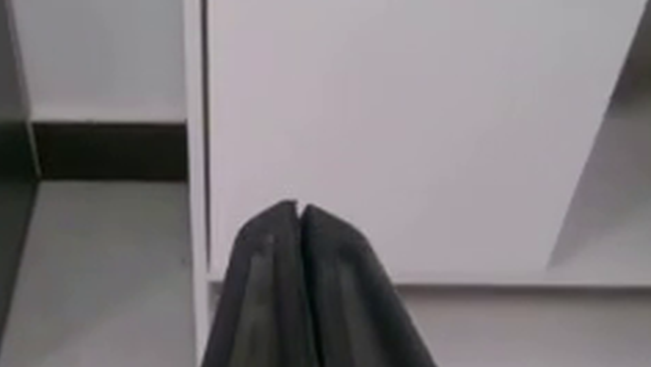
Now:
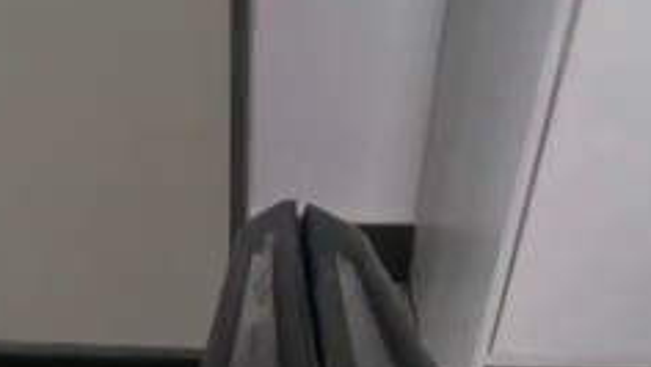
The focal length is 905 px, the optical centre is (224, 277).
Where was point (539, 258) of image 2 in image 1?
[231, 167]
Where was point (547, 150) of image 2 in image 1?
[208, 51]
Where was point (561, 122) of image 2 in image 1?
[214, 20]
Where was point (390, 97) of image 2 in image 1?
out of view
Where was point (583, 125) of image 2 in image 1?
[239, 23]
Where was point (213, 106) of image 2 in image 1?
out of view
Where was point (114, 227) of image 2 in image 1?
out of view
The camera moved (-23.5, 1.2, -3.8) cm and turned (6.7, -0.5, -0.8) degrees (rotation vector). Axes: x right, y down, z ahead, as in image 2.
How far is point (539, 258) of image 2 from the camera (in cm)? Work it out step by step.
Same point in image 1: (231, 167)
Lens distortion: small
With the camera's turn undone = (231, 167) rotated by (-6.7, 0.5, 0.8) degrees = (240, 274)
Shift in x = 240 − 539 = -299 px
Pixels from centre = 240 − 224 = 16 px
Depth = (focal length × move right − pixels from centre × move ahead) ÷ shift = (905 × (-23.5) − 16 × (-3.8)) ÷ (-299) = (-21267.5 − (-60.8)) ÷ (-299) = -21206.7 ÷ (-299) = 70.9 cm
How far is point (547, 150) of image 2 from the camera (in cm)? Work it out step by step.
Same point in image 1: (208, 51)
Lens distortion: small
With the camera's turn undone = (208, 51) rotated by (-6.7, 0.5, 0.8) degrees = (219, 161)
Shift in x = 219 − 547 = -328 px
Pixels from centre = 219 − 224 = -5 px
Depth = (focal length × move right − pixels from centre × move ahead) ÷ shift = (905 × (-23.5) − (-5) × (-3.8)) ÷ (-328) = (-21267.5 − 19) ÷ (-328) = -21286.5 ÷ (-328) = 64.9 cm
